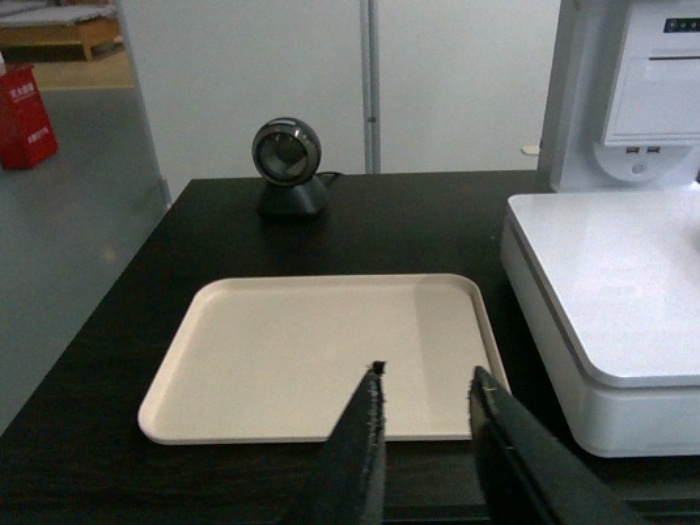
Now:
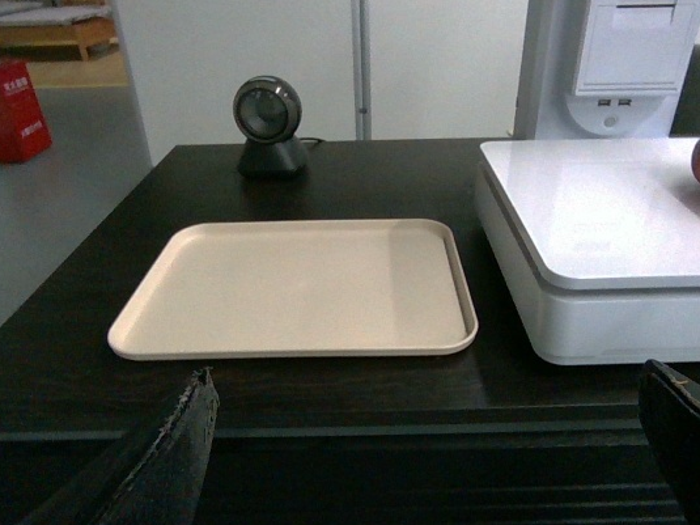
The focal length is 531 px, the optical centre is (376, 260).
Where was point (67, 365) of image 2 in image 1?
[97, 448]
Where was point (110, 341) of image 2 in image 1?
[140, 421]
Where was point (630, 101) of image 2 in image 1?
[658, 148]
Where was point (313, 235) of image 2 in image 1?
[338, 290]
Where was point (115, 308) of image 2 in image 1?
[143, 379]
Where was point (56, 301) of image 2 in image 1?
[82, 370]
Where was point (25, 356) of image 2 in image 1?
[54, 437]
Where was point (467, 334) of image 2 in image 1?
hidden
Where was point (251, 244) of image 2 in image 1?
[276, 301]
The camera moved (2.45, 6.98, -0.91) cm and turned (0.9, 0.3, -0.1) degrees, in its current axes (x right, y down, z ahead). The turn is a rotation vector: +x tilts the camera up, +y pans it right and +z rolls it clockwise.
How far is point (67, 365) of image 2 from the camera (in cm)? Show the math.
Match in image 1: (97, 448)
Lens distortion: small
With the camera's turn undone = (97, 448) rotated by (-0.9, -0.3, 0.1) degrees = (91, 457)
Disparity in y = 457 - 365 = 92 px
Pixels from centre = 457 - 260 = 197 px
Depth = (focal length * move down - pixels from centre * move ahead) / disparity = (531 * 6.98 - 197 * (-0.91)) / 92 = (3706.38 - (-179.27)) / 92 = 3885.65 / 92 = 42.2 cm
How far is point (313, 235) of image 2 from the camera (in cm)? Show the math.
Match in image 1: (338, 290)
Lens distortion: small
With the camera's turn undone = (338, 290) rotated by (-0.9, -0.3, 0.1) degrees = (335, 298)
Disparity in y = 298 - 235 = 63 px
Pixels from centre = 298 - 260 = 38 px
Depth = (focal length * move down - pixels from centre * move ahead) / disparity = (531 * 6.98 - 38 * (-0.91)) / 63 = (3706.38 - (-34.58)) / 63 = 3740.96 / 63 = 59.4 cm
